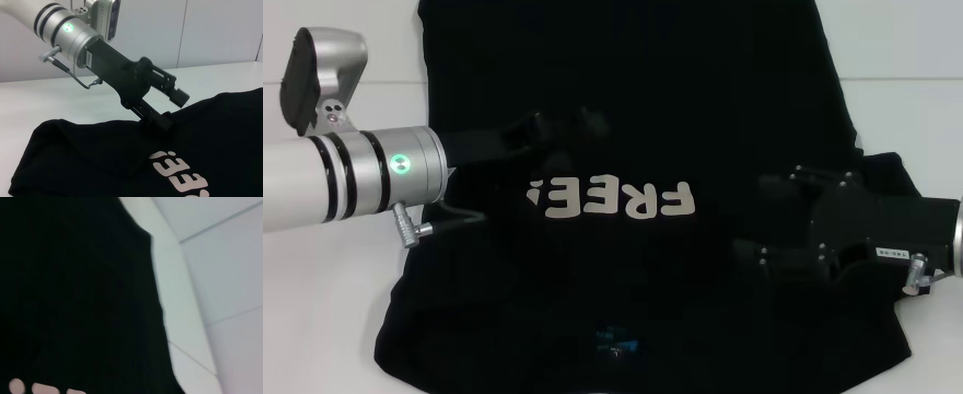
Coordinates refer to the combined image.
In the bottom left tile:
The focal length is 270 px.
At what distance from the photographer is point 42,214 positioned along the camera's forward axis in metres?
0.318

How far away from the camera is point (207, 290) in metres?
0.950

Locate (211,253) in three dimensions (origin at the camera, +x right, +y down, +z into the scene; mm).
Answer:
(293, -154, 993)

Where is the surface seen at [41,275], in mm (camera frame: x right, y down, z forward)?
(-93, -21, 275)

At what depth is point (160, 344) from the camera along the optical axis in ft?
1.566

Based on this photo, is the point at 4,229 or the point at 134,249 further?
the point at 134,249

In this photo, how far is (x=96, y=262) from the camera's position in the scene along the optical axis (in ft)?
1.281

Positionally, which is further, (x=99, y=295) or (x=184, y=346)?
(x=184, y=346)

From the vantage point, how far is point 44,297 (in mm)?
266

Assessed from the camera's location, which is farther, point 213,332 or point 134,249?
point 213,332

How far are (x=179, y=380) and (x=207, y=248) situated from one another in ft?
2.097

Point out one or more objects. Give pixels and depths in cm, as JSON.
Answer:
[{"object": "shirt", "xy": [69, 297], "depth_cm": 30.1}, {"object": "white table", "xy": [218, 276], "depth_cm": 94.4}]

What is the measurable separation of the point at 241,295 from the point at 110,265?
0.594 meters

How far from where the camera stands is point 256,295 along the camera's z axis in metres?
0.848

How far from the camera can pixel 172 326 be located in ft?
1.927

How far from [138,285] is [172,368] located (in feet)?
0.534

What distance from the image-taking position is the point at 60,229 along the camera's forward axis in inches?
13.40

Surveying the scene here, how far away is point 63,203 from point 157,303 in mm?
271
